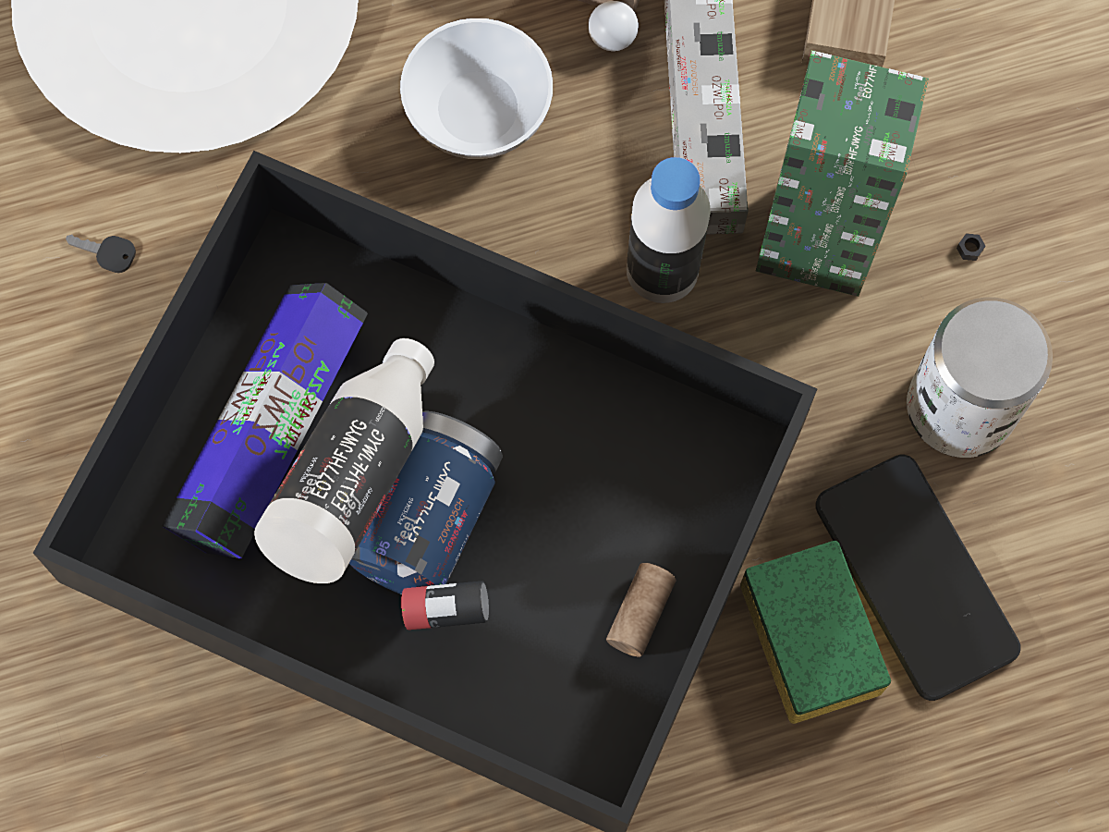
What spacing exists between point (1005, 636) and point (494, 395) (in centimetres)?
36.8

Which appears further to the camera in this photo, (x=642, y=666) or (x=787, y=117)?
(x=787, y=117)

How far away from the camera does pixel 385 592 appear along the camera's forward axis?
136.5 centimetres

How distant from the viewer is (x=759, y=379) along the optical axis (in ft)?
4.410

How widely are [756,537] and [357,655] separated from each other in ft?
0.890

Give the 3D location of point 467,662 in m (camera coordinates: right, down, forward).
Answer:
(-0.056, 0.158, 1.351)

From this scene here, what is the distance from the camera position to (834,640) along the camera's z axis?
1323 mm

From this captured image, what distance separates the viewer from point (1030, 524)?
4.549 feet

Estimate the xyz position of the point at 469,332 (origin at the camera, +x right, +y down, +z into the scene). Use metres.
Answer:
(-0.058, -0.056, 1.423)

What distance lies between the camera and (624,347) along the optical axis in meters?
1.397

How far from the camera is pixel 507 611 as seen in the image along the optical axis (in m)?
1.362

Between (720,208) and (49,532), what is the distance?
48.6 cm

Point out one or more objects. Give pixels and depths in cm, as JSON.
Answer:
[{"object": "box", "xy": [841, 172], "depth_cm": 127.0}, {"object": "can", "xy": [979, 376], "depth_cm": 130.2}]

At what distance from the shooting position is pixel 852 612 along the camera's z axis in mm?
1329

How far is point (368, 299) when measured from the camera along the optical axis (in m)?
1.430

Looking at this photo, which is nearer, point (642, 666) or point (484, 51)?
point (642, 666)

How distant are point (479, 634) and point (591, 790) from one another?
0.123m
